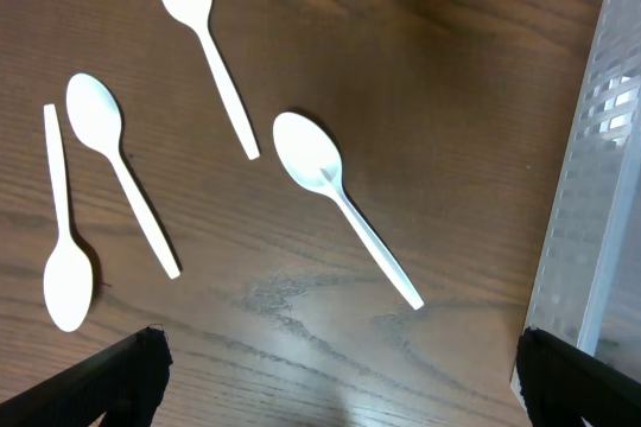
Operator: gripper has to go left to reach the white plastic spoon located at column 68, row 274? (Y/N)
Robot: Y.
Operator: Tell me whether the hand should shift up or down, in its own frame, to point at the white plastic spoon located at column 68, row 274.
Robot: It's down.
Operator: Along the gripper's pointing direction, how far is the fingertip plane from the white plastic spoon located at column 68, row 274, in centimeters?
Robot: Around 16.2 cm forward.
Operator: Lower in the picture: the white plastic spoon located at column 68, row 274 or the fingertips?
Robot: The fingertips are lower in the picture.
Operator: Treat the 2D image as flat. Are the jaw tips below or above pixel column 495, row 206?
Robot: In the 2D image, the jaw tips are below pixel column 495, row 206.
